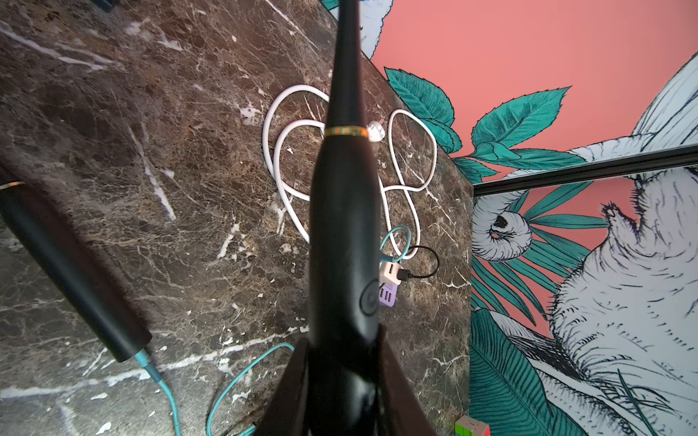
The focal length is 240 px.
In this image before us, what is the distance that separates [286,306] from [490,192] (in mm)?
803

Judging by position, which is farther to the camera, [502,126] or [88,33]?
[502,126]

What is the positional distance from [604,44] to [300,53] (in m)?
0.515

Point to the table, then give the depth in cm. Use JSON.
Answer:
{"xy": [112, 132], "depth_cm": 20.9}

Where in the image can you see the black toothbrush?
[344,226]

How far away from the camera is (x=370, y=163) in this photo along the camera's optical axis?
0.239 ft

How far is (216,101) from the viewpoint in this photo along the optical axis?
0.272 m

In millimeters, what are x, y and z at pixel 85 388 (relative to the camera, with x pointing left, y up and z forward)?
(192, -124, 182)

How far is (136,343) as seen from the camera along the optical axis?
0.623 feet

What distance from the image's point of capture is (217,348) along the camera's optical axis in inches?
9.67

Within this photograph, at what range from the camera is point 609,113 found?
20.86 inches

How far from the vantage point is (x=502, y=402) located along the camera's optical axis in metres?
0.630

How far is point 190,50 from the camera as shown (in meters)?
0.258

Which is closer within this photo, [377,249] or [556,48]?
[377,249]

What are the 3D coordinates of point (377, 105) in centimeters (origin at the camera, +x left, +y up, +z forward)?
(-6.8, 19.6, 48.2)

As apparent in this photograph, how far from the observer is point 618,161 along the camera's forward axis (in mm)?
628

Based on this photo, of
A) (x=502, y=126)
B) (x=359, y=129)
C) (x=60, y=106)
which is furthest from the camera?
(x=502, y=126)

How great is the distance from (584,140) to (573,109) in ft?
0.384

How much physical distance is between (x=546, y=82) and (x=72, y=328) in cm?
76.3
